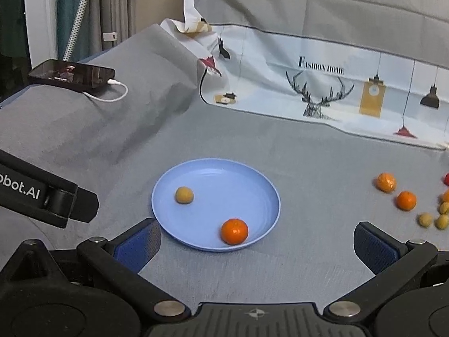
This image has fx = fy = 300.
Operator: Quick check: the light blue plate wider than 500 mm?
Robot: no
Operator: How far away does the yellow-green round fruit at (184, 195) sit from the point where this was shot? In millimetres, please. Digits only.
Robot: 444
